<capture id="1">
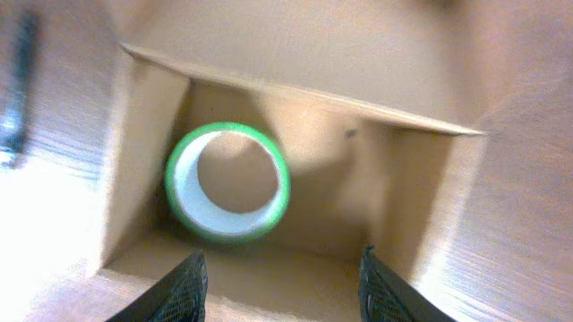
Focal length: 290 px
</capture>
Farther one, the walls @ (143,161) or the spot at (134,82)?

walls @ (143,161)

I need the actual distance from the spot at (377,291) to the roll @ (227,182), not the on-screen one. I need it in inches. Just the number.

7.8

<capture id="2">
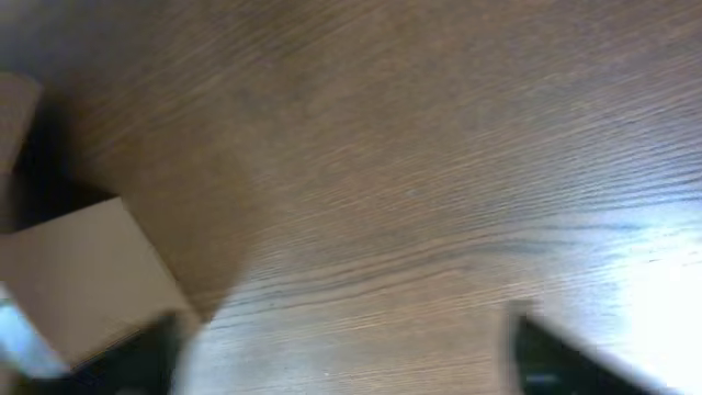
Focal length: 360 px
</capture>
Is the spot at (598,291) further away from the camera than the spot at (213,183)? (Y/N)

N

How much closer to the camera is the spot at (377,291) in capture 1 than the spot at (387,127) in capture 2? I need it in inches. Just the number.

5.7

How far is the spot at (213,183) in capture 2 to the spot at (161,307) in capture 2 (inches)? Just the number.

4.5

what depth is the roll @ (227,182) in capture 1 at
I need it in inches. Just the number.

10.3

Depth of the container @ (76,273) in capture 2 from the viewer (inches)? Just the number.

9.5

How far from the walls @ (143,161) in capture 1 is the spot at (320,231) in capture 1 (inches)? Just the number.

6.3

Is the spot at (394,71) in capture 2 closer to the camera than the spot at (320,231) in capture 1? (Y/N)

Y

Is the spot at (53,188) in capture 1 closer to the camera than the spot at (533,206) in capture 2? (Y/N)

N

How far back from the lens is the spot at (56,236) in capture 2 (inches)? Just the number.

9.5

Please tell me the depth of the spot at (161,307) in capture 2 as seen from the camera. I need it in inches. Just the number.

11.3

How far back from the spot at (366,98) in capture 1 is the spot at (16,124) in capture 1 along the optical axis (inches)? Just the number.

4.2

